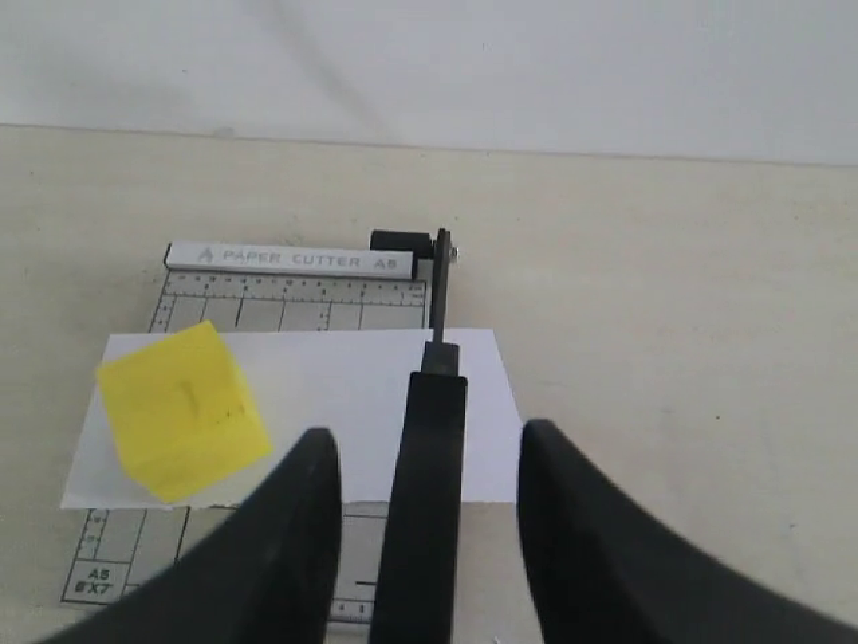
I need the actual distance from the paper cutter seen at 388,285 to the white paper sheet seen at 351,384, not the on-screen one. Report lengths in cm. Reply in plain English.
Around 7.3 cm.
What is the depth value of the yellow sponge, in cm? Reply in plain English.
Maybe 32.0 cm.
